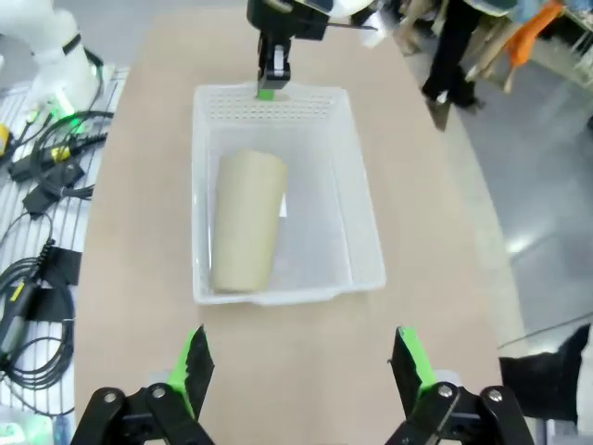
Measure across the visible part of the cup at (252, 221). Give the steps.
Real size ≈ 7.3 cm
Opposite edges: (215, 219), (278, 224)
Size in pixels = √((278 - 215)² + (224 - 219)²) = 63 px
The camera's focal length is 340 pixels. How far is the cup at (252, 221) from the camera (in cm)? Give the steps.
Depth = focal length · real size / size in pixels = 340 · 7.3 / 63 = 39.4 cm
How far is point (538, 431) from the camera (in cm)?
121.5
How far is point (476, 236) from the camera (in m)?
1.560
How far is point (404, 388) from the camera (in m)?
0.112
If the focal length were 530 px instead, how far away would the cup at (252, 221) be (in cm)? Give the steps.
Depth = focal length · real size / size in pixels = 530 · 7.3 / 63 = 61.4 cm
